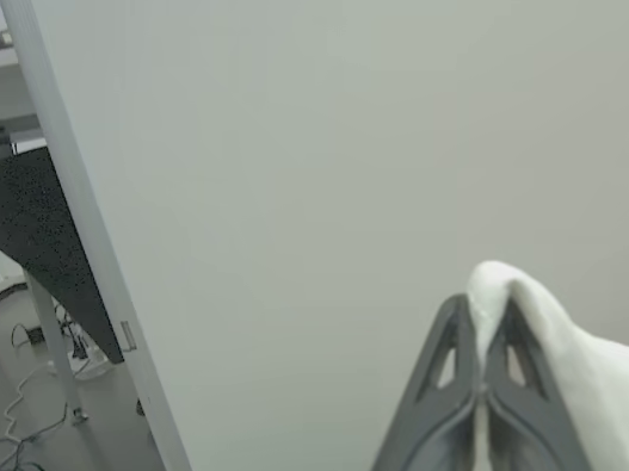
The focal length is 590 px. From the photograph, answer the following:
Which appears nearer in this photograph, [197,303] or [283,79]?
[283,79]

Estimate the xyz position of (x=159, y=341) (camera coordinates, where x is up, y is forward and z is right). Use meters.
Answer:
(-0.118, 0.692, -0.165)

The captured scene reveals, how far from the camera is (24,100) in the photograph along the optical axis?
2.184ft

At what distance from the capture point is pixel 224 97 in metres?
0.607

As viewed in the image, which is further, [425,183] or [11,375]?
[11,375]

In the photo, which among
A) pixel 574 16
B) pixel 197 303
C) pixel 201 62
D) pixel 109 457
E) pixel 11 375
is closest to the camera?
pixel 574 16

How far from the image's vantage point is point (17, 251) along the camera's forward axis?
1.240 meters

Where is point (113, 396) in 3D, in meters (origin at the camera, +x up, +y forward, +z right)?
(-0.440, 1.716, -0.530)

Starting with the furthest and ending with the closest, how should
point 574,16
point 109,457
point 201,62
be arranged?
point 109,457 > point 201,62 > point 574,16

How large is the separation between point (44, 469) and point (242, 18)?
1233 mm

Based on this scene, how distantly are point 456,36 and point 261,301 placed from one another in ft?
1.121

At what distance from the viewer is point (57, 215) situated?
1.231 metres

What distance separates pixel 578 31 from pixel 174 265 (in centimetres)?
47.7

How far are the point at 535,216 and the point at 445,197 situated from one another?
0.323 feet

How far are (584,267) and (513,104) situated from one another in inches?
7.67

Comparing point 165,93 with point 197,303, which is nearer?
point 165,93

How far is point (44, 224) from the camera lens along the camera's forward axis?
1.225 meters

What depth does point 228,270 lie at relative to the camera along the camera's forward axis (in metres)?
0.655

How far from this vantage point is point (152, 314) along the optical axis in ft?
2.243

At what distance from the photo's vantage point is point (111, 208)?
0.658 metres

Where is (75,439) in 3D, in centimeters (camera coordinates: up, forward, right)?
(-49.6, 153.5, -56.4)

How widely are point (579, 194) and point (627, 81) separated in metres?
0.123

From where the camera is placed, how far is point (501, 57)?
55.3cm
